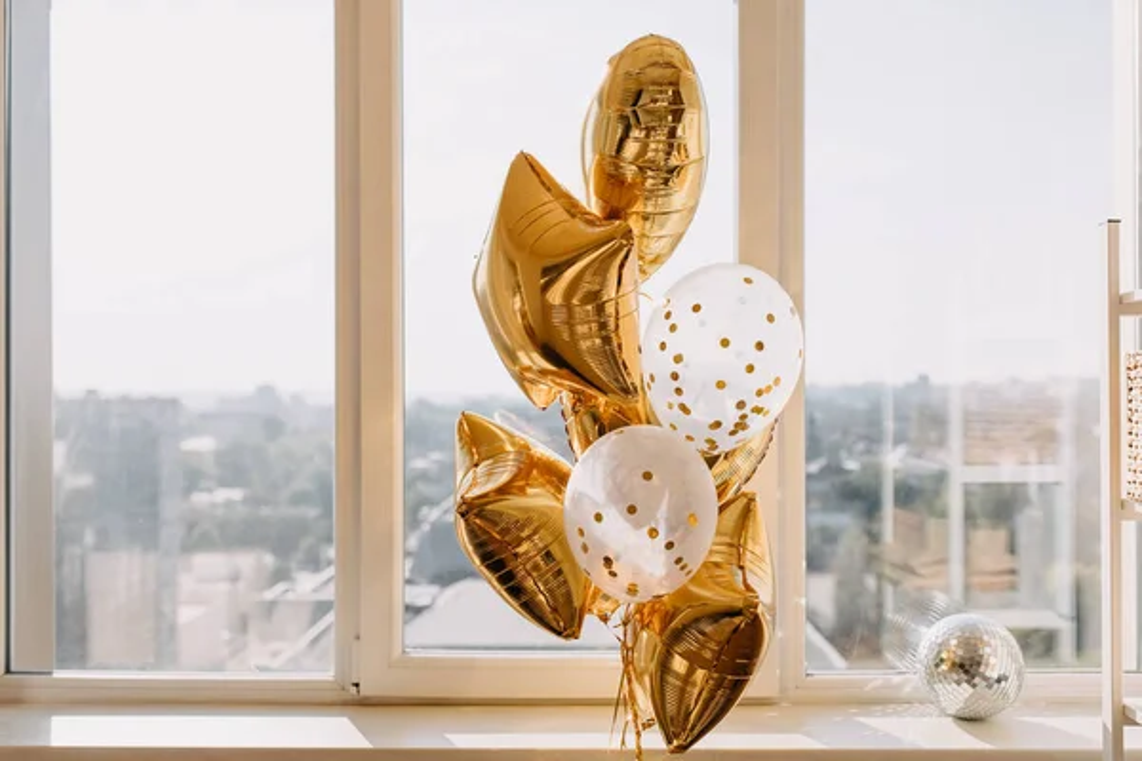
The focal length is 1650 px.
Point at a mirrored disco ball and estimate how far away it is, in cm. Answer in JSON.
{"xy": [969, 666], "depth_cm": 320.9}
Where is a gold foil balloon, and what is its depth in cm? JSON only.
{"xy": [560, 292], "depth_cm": 268.7}
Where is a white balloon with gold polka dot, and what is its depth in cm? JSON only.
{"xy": [722, 354], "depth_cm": 269.7}
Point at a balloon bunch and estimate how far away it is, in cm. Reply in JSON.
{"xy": [629, 408], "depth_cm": 283.2}
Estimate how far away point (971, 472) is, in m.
3.441
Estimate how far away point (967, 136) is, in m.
3.438
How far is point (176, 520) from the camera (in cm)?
348.1
